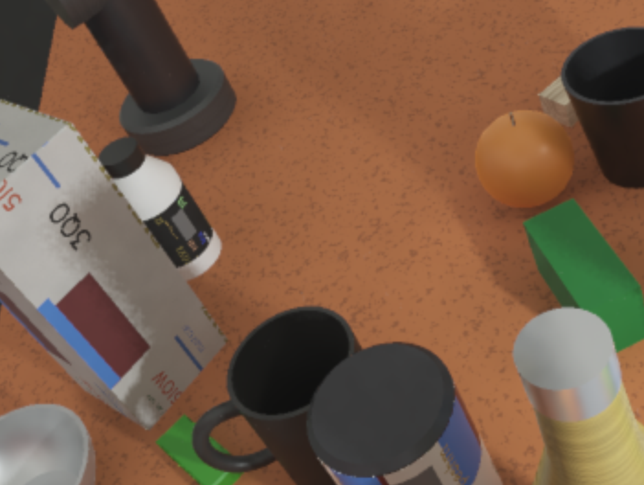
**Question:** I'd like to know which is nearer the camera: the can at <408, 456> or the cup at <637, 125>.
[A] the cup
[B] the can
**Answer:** B

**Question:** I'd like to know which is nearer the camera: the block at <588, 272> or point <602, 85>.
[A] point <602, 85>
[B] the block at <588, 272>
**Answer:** B

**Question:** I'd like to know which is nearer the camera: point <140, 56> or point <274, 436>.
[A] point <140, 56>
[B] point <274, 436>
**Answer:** B

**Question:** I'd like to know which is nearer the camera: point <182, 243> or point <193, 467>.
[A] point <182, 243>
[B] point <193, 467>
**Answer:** B

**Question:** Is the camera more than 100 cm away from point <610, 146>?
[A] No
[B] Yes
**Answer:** A

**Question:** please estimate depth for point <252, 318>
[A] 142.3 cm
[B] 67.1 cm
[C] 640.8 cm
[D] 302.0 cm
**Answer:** B

